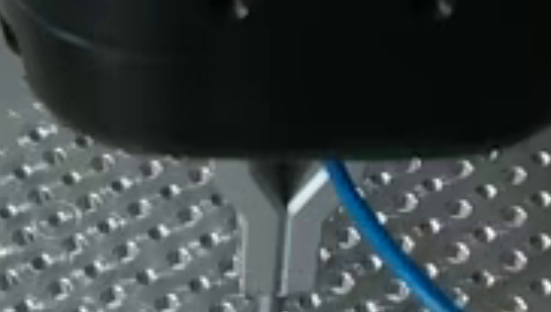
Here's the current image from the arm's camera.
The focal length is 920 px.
Give the depth of the point at (407, 298) relative to the camera. [inches]
=> 12.9 in
What's the camera depth reading for the point at (95, 255)? [inches]
=> 13.2 in
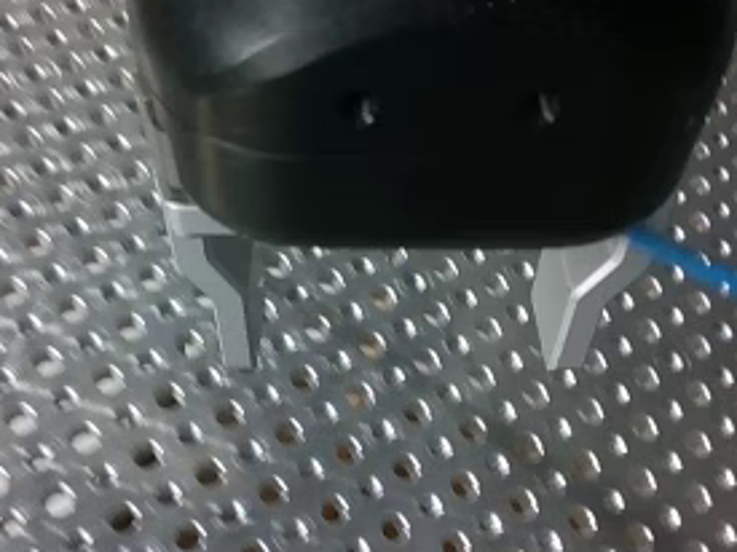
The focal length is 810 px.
Give the depth of the point at (722, 355) relative to the camera. [inches]
=> 12.3 in
What's the camera depth reading for the point at (111, 213)? [inches]
=> 11.4 in
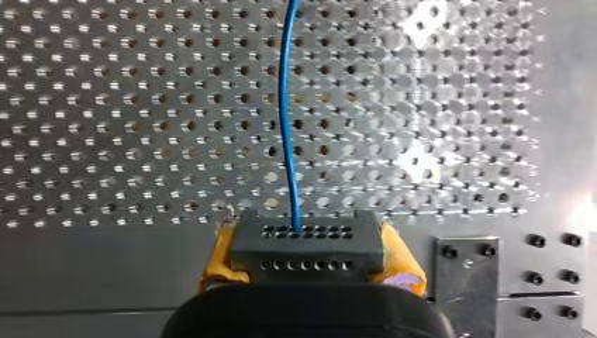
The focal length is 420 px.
Give the depth of the perforated table at (106, 106) relative to the camera. [inches]
=> 12.1 in
What's the camera depth reading for the point at (252, 106)? [inches]
=> 12.3 in
